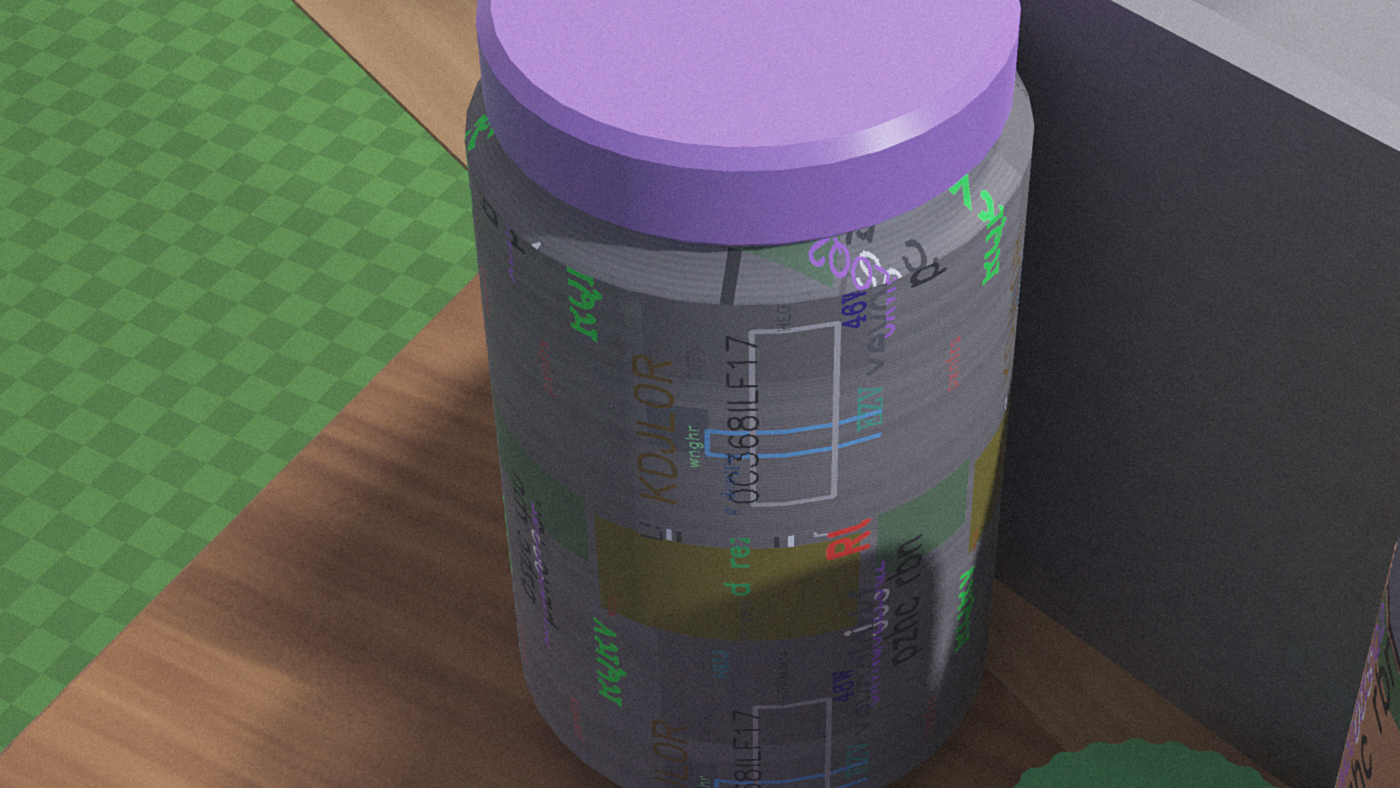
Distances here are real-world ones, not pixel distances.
how far between point (1065, 135) and point (1326, 406)
Answer: 5.1 centimetres
How far from the camera would you say point (1065, 135) is?
Answer: 34.0 centimetres
Estimate the distance from the camera to point (1049, 428).
Answer: 37.6 centimetres
I want to know how far point (1202, 309) is from point (292, 137).
Answer: 174.7 centimetres
depth of point (1202, 309)
Answer: 33.7 centimetres
Is point (1326, 649) farther from the camera than point (292, 137), or is it the other way around?
Answer: point (292, 137)
